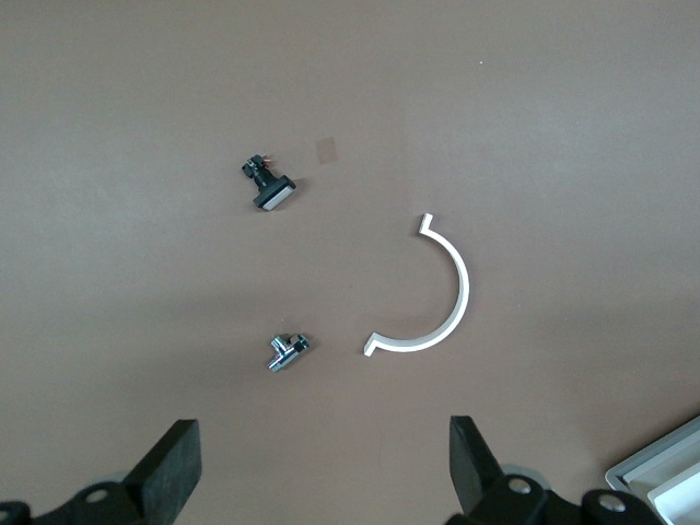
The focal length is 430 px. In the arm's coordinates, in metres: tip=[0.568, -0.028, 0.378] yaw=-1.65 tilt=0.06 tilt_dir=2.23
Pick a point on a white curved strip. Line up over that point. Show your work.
White curved strip: pixel (377, 341)
Where the gripper would land: (358, 277)
Error right in the image: about 0.024 m
Error up in the image: about -0.082 m
Image right, in the arm's axes = (cos(yaw), sin(yaw)) = (cos(-1.65), sin(-1.65)) = (-0.079, -0.997)
Image up, in the arm's axes = (-sin(yaw), cos(yaw)) = (0.997, -0.079)
Move = error right * image right + error up * image up = 0.024 * (-0.079, -0.997) + (-0.082) * (0.997, -0.079) = (-0.084, -0.017) m
New position = tip + move = (0.568, -0.028) + (-0.084, -0.017) = (0.484, -0.045) m
Distance to move = sqrt((-0.084)^2 + (-0.017)^2) = 0.086 m
Lined up already (within 0.02 m)? 0.086 >= 0.02, so no
